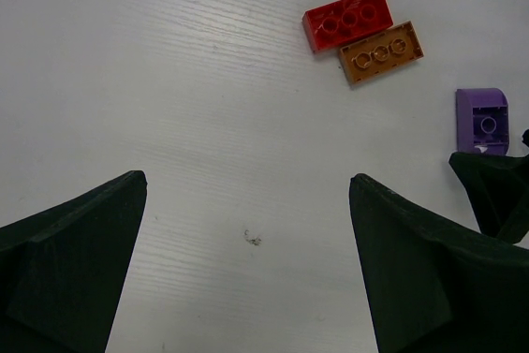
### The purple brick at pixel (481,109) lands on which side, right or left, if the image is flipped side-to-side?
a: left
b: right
a

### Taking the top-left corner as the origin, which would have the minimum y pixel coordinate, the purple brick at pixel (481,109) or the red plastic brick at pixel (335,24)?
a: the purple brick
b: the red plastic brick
b

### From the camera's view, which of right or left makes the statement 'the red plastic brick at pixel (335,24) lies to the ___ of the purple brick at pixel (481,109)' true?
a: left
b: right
a

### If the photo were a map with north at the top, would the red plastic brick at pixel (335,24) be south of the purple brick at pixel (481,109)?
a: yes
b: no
b

